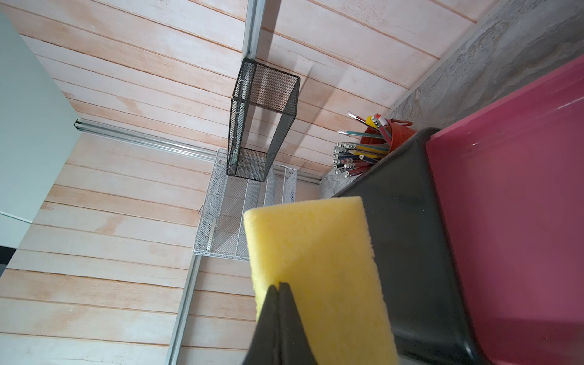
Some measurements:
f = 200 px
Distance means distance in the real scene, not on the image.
> I'm wondering how far the spot at (141, 141) is from the spot at (220, 79).
Approx. 45.7 cm
> what is distance between the spot at (401, 26) and the spot at (67, 131)
Approx. 104.3 cm
> From this vantage point, how far off is the spot at (141, 141)?
Approx. 79.4 cm
> Compare the depth of the spot at (67, 131) and the spot at (303, 39). Which is farther?
The spot at (67, 131)
> Camera distance of the spot at (119, 216)?
Approx. 70.4 cm
> Tell me the distance between the camera and the spot at (413, 228).
Approx. 18.4 cm
